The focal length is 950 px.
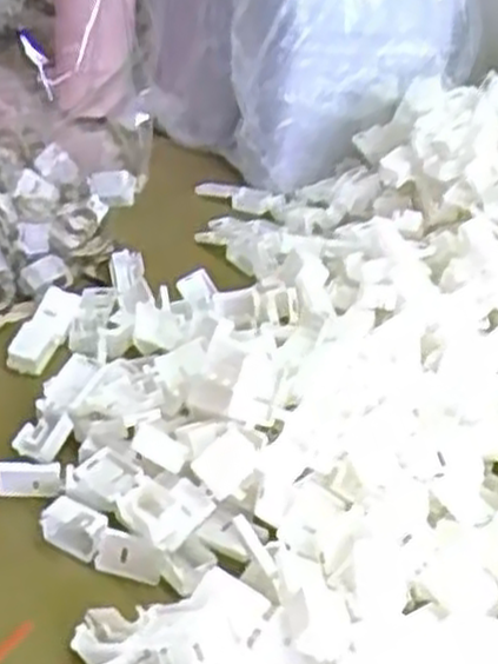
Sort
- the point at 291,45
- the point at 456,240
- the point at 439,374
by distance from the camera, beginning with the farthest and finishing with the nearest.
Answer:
1. the point at 291,45
2. the point at 456,240
3. the point at 439,374

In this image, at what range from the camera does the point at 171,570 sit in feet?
1.257

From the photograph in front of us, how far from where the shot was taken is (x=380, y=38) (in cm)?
64.8

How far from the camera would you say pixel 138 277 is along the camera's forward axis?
0.559m

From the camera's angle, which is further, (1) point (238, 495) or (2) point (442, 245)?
(2) point (442, 245)

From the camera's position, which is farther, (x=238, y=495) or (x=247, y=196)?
(x=247, y=196)

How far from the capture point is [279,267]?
548 mm

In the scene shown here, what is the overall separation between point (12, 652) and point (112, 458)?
0.095 meters

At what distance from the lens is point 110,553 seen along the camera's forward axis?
380 mm

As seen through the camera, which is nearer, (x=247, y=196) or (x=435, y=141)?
(x=435, y=141)

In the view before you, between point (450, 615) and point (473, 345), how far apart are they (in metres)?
0.180

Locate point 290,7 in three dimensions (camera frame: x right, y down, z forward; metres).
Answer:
(0.027, -0.210, 0.622)

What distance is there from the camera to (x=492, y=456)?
0.428m

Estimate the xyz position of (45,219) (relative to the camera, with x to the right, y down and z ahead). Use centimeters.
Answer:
(-11.6, -6.4, 54.1)

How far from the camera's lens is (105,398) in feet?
1.447

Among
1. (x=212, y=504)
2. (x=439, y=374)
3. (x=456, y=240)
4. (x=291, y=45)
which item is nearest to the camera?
(x=212, y=504)

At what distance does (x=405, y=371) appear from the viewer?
439mm

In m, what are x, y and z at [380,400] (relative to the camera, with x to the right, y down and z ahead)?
(0.060, 0.031, 0.431)

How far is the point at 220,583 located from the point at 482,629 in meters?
0.096

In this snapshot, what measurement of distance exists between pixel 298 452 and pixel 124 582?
0.089 meters

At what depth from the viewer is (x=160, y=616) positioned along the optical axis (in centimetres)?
33.8

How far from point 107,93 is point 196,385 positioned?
51.6 centimetres

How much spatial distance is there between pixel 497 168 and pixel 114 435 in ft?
0.919
